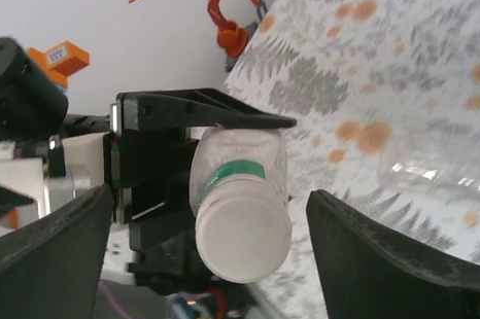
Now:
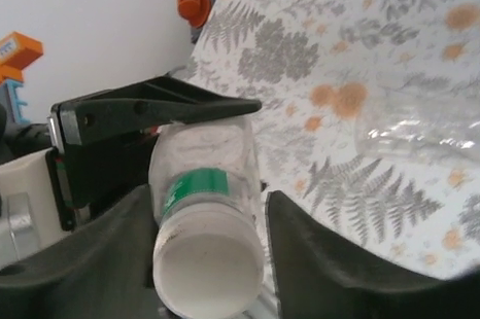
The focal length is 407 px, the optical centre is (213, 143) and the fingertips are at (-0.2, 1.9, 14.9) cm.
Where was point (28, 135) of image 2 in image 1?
[84, 123]
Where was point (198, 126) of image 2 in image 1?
[239, 129]
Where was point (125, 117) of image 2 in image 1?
[176, 114]
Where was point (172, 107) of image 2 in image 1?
[218, 112]
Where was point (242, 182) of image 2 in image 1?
[276, 176]
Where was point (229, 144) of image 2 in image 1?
[266, 145]
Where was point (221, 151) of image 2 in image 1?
[259, 150]
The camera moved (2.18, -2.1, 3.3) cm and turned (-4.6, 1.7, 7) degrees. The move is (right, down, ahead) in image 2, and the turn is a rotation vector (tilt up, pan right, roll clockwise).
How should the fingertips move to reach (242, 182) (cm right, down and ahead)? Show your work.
In image 1: (276, 176)
Lens distortion: small
With the camera's turn undone = (276, 176) rotated by (4.6, -1.7, -7) degrees = (265, 136)
Shift in y = 136 - 182 = -46 px
Pixels from centre = 136 - 143 = -7 px
Depth = (focal length × move down - pixels from centre × move ahead) / shift = (407 × (-2.1) - (-7) × 3.3) / (-46) = (-854.7 - (-23.1)) / (-46) = -831.6 / (-46) = 18.1 cm
Right of the camera = (x - centre x) × depth / focal length = (242 - 213) × 18.1 / 407 = 1.3 cm
Down from the camera = (y - centre y) × depth / focal length = (182 - 143) × 18.1 / 407 = 1.7 cm
Offset = (right, down, depth) - fingertips = (1.3, 1.7, 18.1) - (-0.2, 1.9, 14.9) = (1.5, -0.2, 3.2) cm
If I closed now, would that point be between the fingertips? no
